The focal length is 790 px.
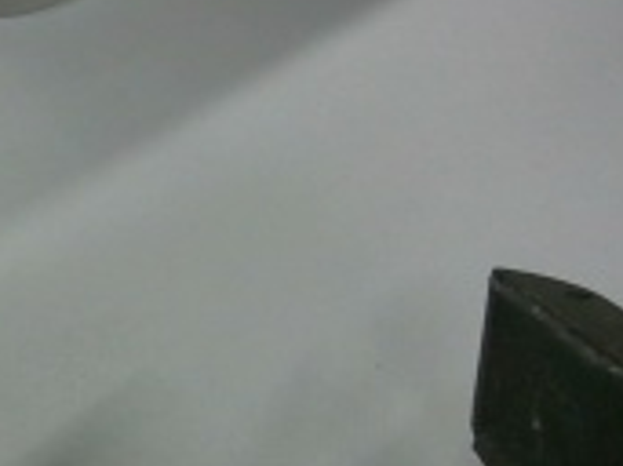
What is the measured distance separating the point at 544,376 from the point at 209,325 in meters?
0.059

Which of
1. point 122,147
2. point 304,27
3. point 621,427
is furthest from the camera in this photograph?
point 304,27

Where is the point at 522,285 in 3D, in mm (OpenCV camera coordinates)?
(23, 6, 96)

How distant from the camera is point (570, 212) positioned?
15.4cm

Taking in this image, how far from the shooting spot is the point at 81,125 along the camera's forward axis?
15.5 centimetres

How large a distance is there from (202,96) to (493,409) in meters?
0.093

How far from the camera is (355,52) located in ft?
0.574

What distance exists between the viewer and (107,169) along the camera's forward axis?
0.488 ft

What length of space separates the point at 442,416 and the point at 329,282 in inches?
1.14

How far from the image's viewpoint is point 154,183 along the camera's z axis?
0.148 metres

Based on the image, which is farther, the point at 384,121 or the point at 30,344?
the point at 384,121

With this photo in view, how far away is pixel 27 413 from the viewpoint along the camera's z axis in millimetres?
117

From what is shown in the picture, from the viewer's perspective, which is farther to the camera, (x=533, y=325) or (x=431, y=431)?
(x=431, y=431)

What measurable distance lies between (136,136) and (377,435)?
0.243ft

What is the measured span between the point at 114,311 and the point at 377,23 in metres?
0.091

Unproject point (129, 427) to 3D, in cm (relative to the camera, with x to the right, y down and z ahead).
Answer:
(-2.8, 3.0, 11.8)

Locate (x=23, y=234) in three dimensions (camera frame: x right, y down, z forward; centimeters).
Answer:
(-5.2, 0.0, 13.8)

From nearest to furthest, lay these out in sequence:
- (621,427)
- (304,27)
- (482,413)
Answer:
(621,427), (482,413), (304,27)

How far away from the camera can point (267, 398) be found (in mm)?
124

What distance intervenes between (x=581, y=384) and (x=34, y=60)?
13.0 cm

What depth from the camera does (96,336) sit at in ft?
0.416

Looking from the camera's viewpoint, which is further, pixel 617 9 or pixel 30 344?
pixel 617 9

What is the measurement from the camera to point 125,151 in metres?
0.152
